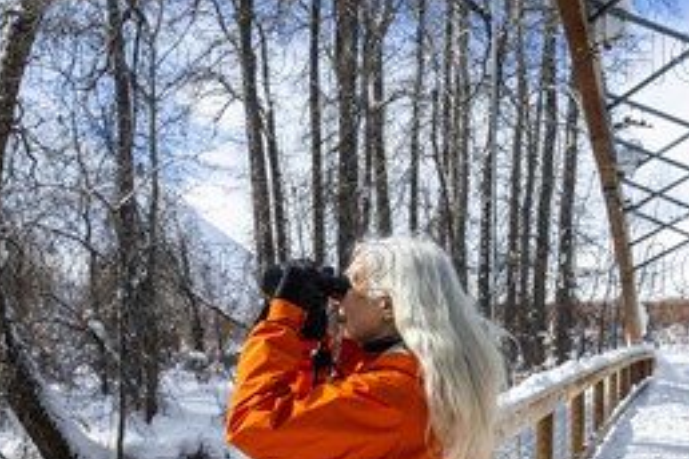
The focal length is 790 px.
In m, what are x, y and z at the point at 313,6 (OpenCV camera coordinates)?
(-0.49, -3.23, 12.33)

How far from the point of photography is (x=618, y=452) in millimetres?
7438

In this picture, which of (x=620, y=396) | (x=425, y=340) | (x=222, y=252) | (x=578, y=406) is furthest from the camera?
(x=222, y=252)

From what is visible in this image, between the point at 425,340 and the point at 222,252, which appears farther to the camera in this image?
the point at 222,252

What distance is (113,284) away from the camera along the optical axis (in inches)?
386

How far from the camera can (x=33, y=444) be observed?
929 cm

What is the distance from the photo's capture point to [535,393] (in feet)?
13.9

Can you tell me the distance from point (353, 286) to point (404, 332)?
0.16m

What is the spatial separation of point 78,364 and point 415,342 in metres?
10.8

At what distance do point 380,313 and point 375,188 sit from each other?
1202 centimetres

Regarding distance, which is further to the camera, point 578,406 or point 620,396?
point 620,396

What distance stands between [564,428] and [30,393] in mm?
5836

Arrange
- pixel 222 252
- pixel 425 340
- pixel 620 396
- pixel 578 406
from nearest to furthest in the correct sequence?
pixel 425 340 < pixel 578 406 < pixel 620 396 < pixel 222 252

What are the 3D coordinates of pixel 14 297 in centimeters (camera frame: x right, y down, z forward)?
(-395, 82, 917)

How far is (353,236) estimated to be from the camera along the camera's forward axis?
35.2ft

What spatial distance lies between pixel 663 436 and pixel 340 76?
5990 millimetres

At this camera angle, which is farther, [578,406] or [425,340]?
[578,406]

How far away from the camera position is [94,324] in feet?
32.5

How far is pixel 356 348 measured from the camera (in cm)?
169

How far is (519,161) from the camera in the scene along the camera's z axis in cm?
1660

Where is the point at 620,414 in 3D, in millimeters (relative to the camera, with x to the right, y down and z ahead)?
(3658, 2501, 10514)

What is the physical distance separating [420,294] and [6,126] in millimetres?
7894

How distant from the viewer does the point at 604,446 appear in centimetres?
778
